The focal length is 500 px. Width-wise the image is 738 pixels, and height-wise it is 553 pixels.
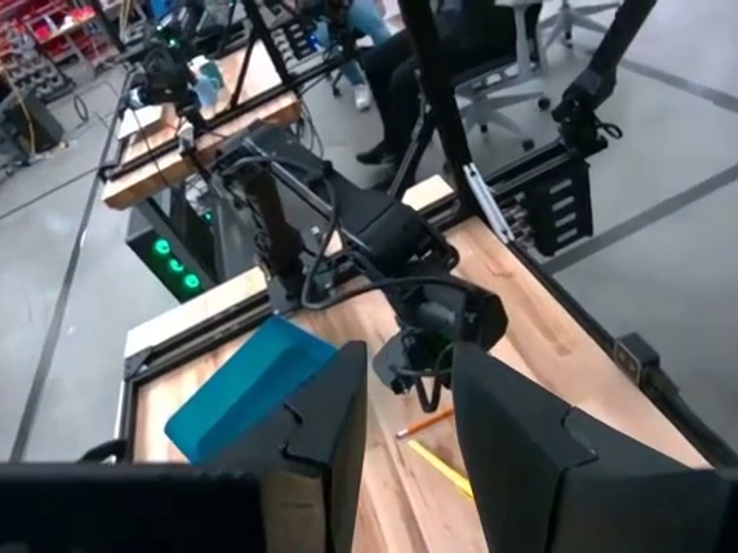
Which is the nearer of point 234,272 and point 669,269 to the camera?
point 669,269

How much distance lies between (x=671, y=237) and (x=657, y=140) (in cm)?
65.6

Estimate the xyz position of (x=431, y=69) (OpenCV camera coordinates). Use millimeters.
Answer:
(95, -314, 758)

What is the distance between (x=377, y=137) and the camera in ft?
10.179

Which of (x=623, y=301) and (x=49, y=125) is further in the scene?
(x=49, y=125)

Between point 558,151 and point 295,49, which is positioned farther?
point 295,49

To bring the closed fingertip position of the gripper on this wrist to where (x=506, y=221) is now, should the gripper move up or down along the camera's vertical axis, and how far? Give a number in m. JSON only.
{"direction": "up", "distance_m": 0.124}

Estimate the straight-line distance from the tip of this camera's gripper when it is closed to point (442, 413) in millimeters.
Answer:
602

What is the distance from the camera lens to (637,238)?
6.217 feet

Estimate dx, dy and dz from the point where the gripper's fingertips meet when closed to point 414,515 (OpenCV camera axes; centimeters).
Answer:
(4.4, 27.1, 49.1)

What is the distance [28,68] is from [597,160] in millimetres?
6679

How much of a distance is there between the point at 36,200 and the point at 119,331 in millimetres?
2972

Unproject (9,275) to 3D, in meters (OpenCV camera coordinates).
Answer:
(-2.746, -0.006, 3.793)

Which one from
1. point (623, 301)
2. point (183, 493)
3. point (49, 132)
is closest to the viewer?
point (183, 493)

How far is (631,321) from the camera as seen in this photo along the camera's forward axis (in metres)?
1.663

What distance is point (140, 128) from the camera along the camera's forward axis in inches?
80.40

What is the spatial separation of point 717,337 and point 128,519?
1855 millimetres

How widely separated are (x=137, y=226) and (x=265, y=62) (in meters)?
0.951

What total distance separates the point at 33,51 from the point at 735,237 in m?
7.296

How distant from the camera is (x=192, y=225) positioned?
7.395 ft

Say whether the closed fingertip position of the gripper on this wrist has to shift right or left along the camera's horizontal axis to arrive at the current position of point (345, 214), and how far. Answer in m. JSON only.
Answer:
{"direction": "left", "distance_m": 0.034}

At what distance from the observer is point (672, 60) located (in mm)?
2657

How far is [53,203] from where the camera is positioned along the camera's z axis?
4.580 meters

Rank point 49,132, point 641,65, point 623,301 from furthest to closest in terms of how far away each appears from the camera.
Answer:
1. point 49,132
2. point 641,65
3. point 623,301

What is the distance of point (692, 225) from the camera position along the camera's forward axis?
1.850 m

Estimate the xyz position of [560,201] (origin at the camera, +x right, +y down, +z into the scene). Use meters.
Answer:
(0.374, -0.146, 0.969)

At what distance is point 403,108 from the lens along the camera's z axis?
2226 millimetres
